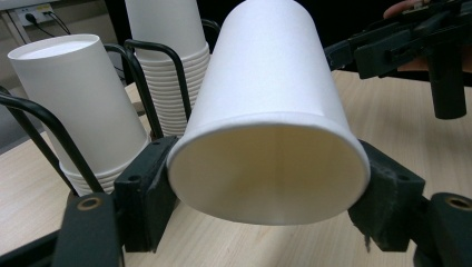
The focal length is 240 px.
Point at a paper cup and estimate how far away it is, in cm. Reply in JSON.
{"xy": [62, 66], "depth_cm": 14.4}
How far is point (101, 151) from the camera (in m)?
0.177
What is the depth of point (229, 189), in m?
0.074
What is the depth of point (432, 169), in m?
0.241
